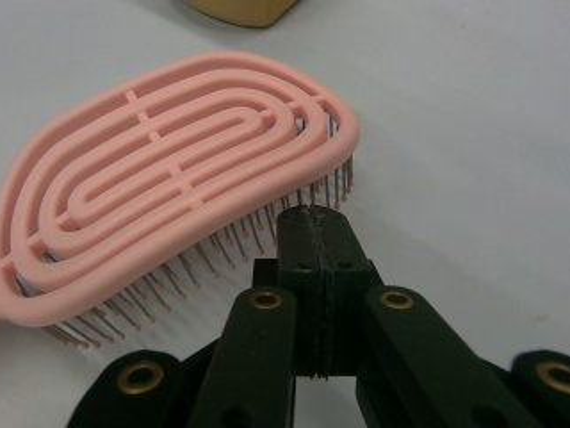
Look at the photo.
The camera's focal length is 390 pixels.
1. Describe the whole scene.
A pink vented hairbrush lies bristles-down on a white surface, its top formed of looping oval bands. A black gripper with brass-coloured rings at its joints reaches in from the bottom, its closed jaws close to the brush's edge. Part of a tan object shows at the top of the view.
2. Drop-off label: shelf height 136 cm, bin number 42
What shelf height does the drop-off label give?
The label gives a shelf height of 136 cm.
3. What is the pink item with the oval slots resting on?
A white surface.
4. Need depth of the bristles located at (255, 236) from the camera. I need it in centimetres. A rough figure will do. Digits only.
11
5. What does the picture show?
It shows a black gripper with closed jaws beside a pink hairbrush on a white surface.
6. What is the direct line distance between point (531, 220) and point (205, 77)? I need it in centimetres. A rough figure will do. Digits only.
12
